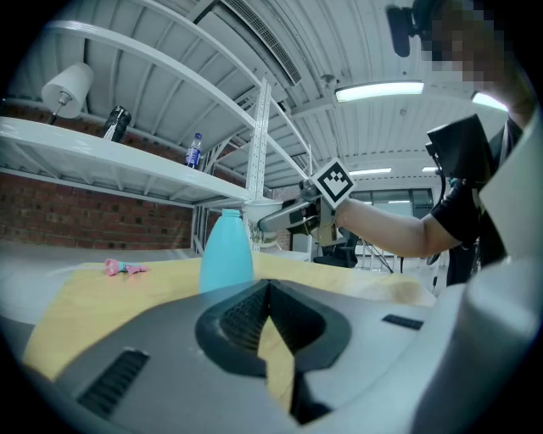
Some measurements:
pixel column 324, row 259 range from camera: 1733 mm
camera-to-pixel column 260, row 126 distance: 649 mm
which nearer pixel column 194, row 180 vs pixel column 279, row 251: Pixel column 194, row 180
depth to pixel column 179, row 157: 835 mm
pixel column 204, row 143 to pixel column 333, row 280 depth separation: 522 mm
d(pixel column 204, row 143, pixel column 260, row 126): 445 mm
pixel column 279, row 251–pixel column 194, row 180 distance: 1251 mm
